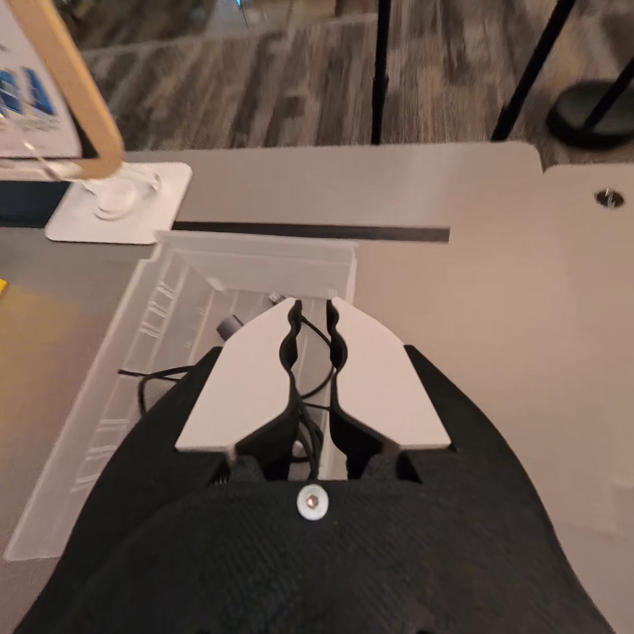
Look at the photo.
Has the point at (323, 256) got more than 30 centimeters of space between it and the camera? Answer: No
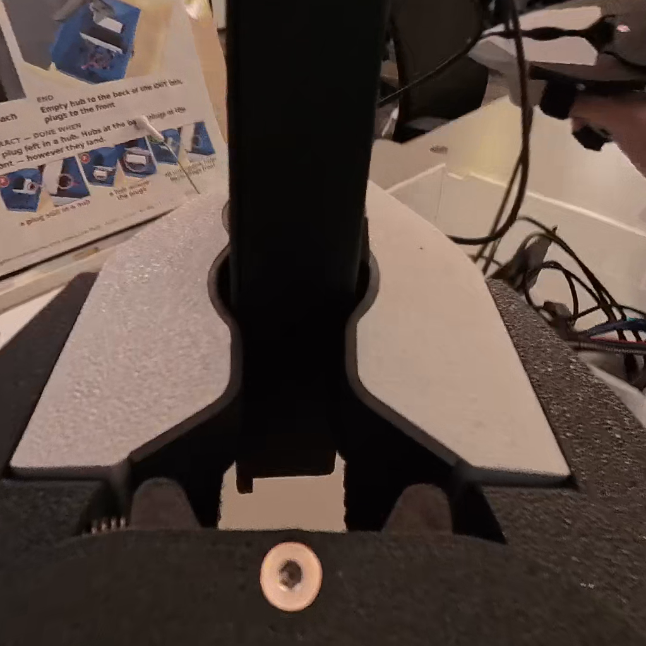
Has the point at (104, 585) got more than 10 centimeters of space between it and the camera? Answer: No
